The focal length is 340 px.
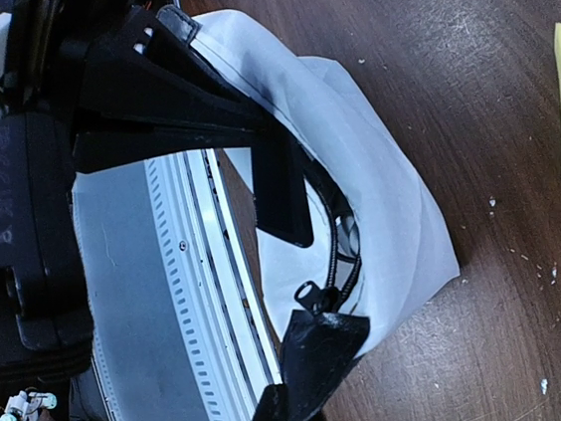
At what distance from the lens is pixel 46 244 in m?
0.050

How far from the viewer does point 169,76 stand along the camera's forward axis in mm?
100

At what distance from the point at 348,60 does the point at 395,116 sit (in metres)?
0.055

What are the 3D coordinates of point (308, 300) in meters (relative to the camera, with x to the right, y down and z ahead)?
(0.008, 0.025, 0.093)

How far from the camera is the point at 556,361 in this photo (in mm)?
121

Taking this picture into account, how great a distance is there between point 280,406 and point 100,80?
0.102 metres

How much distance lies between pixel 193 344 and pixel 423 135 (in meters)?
0.288

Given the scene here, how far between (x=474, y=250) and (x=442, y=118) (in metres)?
0.074

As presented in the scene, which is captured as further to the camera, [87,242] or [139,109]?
[87,242]

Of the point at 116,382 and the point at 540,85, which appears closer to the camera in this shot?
the point at 540,85

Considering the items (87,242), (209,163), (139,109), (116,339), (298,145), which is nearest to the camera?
(139,109)

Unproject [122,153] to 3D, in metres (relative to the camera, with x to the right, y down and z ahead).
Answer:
(-0.056, -0.020, 0.110)

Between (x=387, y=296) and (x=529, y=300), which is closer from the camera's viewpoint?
(x=387, y=296)

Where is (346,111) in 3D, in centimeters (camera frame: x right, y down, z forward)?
(2.2, -3.3, 10.8)

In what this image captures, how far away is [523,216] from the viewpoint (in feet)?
0.459

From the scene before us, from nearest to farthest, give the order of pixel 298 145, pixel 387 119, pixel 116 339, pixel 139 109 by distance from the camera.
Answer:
1. pixel 139 109
2. pixel 298 145
3. pixel 387 119
4. pixel 116 339

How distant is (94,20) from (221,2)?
10.67 inches

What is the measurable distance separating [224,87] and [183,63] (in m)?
0.020

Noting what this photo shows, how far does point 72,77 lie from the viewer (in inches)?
3.14

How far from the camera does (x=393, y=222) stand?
8.7cm

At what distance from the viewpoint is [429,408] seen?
0.545 feet

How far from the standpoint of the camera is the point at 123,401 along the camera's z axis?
0.481 meters

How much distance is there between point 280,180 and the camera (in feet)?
0.392
